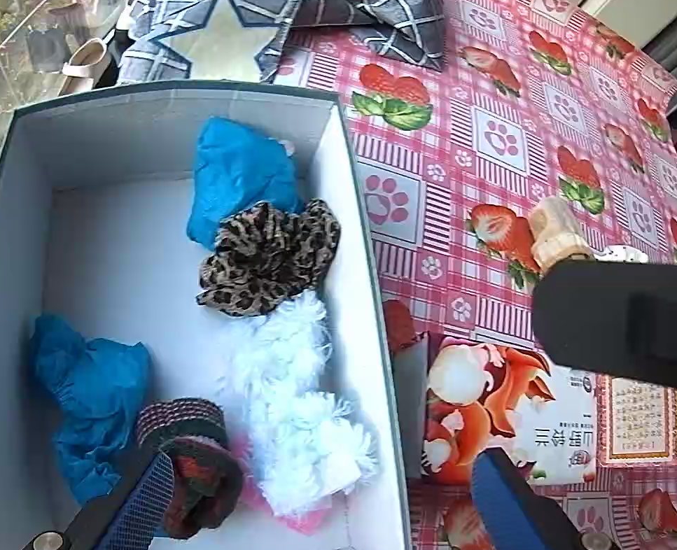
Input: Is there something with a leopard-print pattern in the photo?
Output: Yes, there is a leopard-print fabric item.
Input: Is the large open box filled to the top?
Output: No, much of the box is empty.
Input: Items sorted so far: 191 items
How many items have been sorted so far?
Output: 191 items
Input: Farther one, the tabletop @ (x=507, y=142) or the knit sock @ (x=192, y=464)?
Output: Looks like the tabletop.
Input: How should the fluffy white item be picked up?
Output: Gently, with a light pinch
